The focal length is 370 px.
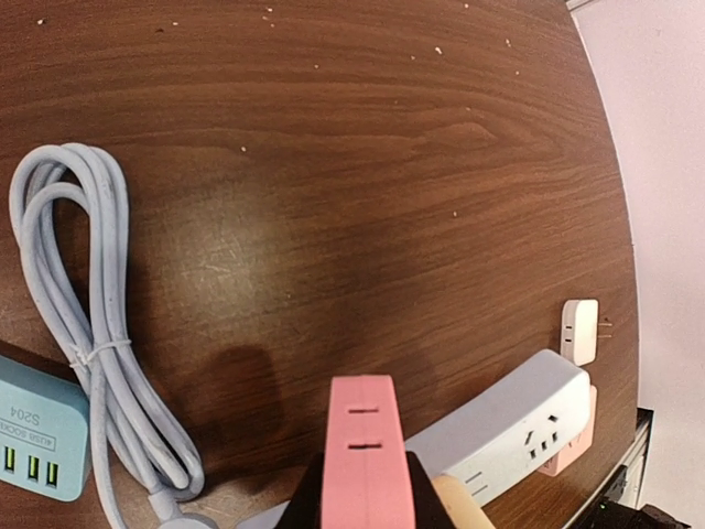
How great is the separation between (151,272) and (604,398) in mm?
488

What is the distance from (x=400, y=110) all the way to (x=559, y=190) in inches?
7.68

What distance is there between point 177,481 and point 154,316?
80 mm

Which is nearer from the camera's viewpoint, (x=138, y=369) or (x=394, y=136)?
(x=138, y=369)

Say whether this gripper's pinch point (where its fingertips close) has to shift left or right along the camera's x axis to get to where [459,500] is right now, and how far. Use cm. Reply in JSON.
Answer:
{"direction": "right", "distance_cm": 3.0}

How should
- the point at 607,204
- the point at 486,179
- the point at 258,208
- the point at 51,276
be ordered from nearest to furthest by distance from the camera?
the point at 51,276, the point at 258,208, the point at 486,179, the point at 607,204

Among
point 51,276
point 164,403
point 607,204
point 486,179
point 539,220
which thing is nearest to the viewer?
point 51,276

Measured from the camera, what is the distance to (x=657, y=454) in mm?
475

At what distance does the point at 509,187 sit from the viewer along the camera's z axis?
0.287 meters

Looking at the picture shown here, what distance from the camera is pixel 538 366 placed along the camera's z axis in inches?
5.61

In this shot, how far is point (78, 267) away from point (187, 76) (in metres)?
0.115

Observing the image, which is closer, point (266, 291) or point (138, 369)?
point (138, 369)

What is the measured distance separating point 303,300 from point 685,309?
0.541 m

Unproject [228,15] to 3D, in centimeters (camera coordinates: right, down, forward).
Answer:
(-8.1, -15.7, 17.8)

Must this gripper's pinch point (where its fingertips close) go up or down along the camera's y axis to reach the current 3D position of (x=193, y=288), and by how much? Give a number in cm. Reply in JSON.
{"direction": "up", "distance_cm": 4.7}

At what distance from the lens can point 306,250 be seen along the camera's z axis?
0.201 meters

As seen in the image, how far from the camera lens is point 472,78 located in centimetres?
27.3

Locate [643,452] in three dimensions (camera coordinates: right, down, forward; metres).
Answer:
(0.519, 0.325, 0.493)

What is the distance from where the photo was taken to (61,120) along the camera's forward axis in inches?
5.33

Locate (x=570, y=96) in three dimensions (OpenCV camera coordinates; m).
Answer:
(0.248, -0.213, 0.360)

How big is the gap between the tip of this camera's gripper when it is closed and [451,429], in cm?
5.6

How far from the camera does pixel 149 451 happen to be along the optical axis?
0.136m

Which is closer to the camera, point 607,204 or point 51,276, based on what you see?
point 51,276

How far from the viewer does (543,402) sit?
128 millimetres

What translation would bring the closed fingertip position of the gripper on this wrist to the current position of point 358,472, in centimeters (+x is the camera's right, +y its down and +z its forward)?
(-0.2, -1.0, -1.9)

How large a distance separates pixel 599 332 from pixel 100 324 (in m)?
0.457

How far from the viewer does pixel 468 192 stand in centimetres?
26.2
